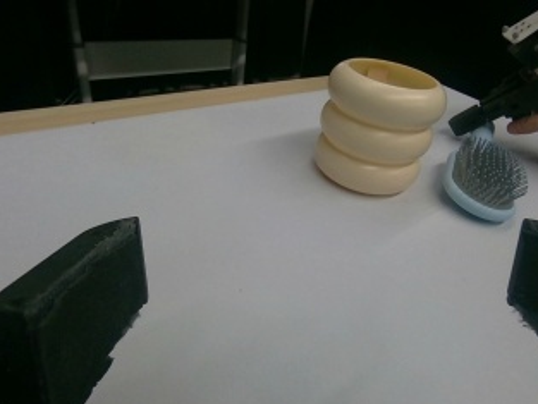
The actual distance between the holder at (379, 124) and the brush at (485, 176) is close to 118mm.
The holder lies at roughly 297mm from the camera.
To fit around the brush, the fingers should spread 71mm.
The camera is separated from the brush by 335mm.
